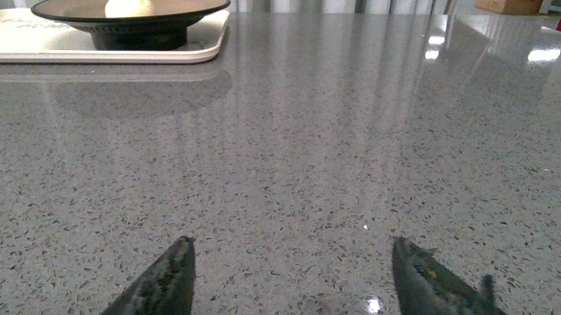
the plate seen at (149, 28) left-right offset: Left: 12.0 cm
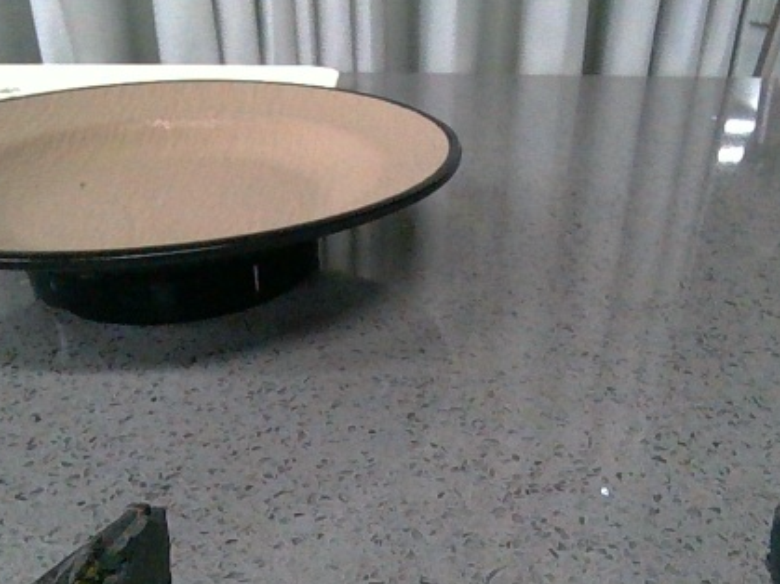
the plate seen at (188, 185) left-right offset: Left: 9.8 cm
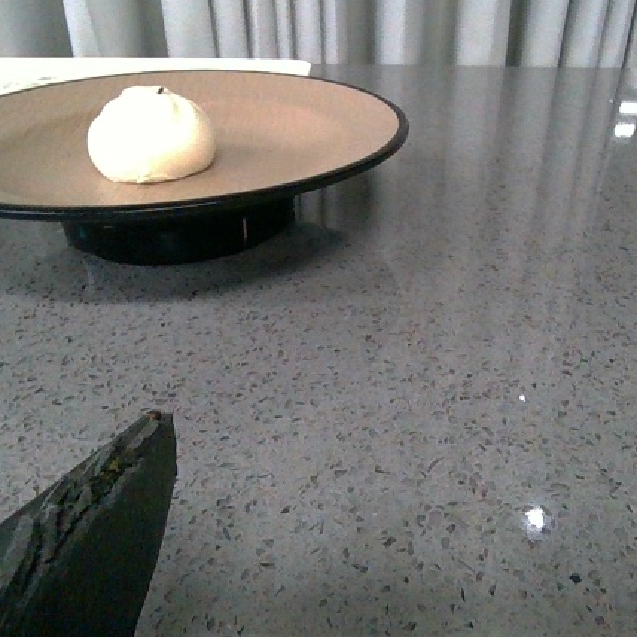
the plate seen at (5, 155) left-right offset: Left: 17.8 cm
